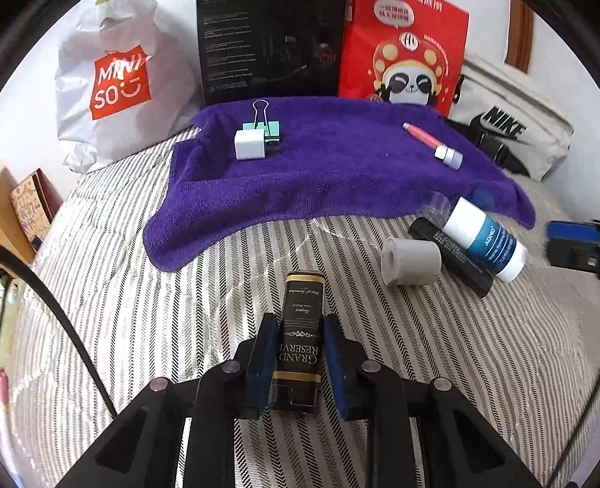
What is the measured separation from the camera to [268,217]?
170 millimetres

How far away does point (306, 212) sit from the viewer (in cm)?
17.2

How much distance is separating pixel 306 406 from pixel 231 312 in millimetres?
67

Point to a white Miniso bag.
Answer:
(117, 84)

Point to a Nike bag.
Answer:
[509, 127]

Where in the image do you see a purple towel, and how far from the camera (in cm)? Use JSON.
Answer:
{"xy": [323, 174], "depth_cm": 15.4}

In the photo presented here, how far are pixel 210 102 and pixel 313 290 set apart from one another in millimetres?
325

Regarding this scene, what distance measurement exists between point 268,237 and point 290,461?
138 millimetres

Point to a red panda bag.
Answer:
(408,53)

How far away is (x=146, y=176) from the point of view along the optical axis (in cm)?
22.5

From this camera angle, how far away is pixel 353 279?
0.146 m

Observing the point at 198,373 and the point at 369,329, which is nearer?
the point at 198,373

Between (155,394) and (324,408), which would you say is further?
(324,408)

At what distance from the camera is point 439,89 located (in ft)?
1.029

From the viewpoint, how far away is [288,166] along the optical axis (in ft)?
0.717

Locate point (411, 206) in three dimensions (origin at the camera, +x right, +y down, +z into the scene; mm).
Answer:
(91, -32, 178)

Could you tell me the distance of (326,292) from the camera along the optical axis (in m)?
0.139

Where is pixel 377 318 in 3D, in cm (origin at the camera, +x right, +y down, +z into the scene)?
(4.5, 4.3, 12.8)

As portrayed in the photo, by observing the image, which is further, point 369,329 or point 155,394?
point 369,329

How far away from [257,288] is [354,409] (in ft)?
0.305

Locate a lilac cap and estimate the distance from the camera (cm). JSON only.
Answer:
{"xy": [453, 159], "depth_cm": 23.4}

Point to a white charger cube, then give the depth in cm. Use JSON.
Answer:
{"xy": [249, 145], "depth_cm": 21.1}

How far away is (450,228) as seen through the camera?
157mm
